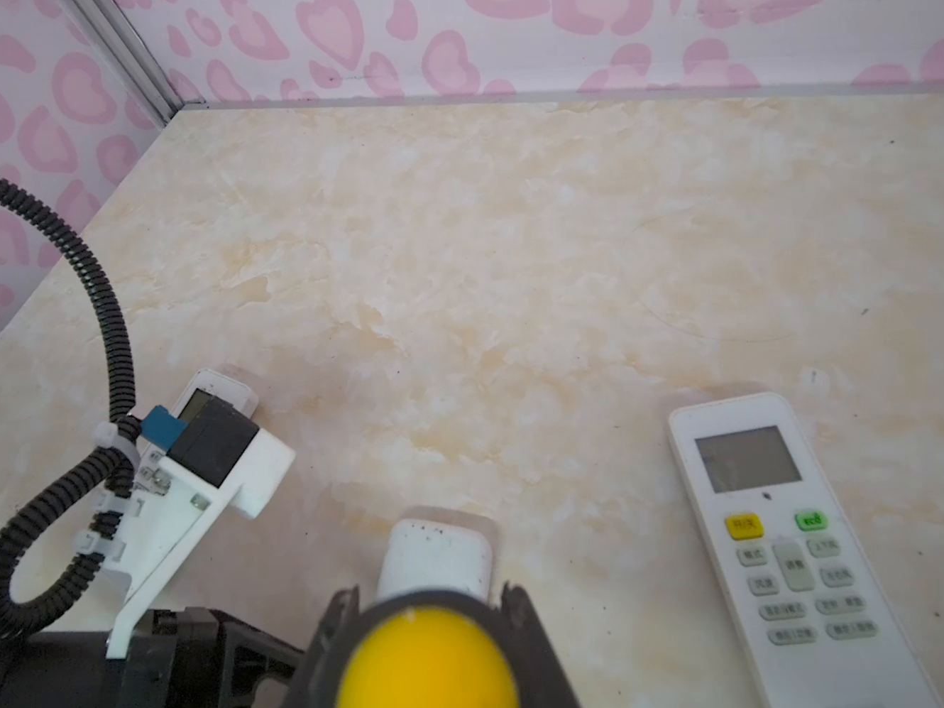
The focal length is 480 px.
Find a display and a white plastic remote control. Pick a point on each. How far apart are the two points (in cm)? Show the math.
Display: at (747, 459), depth ≈ 22.2 cm
White plastic remote control: at (851, 699), depth ≈ 17.5 cm
Gap across the image ≈ 7.2 cm
Depth gap = 22.2 - 17.5 = 4.7 cm
Straight-line distance = √(gap across the image² + depth gap²) = √(7.2² + 4.7²) = 8.6 cm
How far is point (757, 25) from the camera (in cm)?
34.9
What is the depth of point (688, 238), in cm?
30.7
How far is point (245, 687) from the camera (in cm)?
16.6
